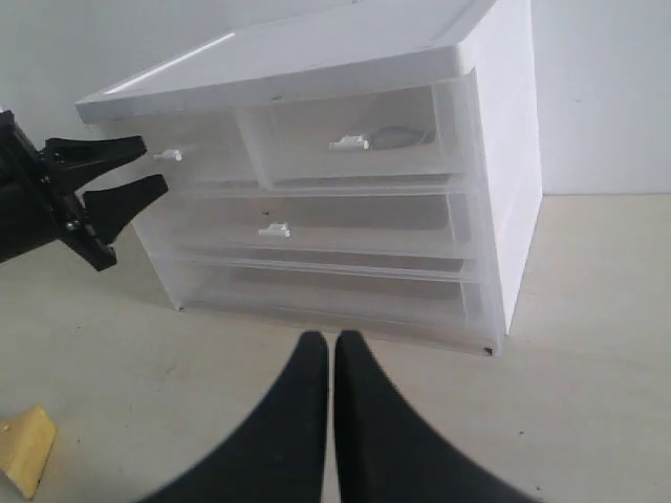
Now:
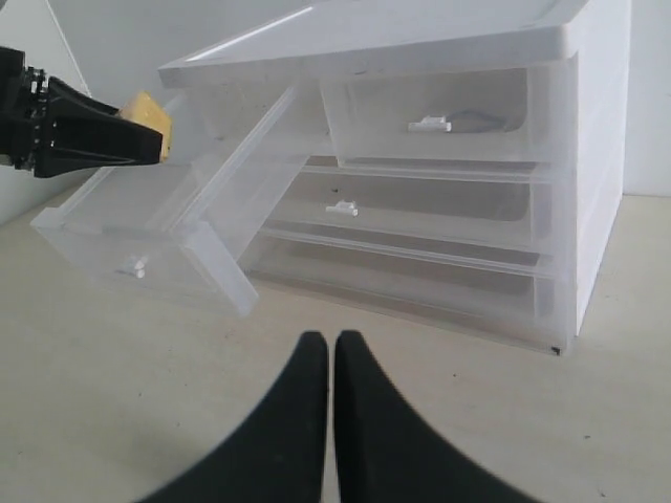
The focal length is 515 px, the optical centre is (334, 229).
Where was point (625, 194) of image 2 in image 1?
[545, 195]
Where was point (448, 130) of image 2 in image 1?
[365, 148]
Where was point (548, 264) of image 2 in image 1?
[472, 269]
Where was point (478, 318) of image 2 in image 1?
[415, 326]
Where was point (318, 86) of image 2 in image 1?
[237, 112]
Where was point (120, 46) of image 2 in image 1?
[40, 81]
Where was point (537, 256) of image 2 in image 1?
[461, 262]
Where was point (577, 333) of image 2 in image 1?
[507, 332]
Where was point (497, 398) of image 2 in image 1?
[436, 404]
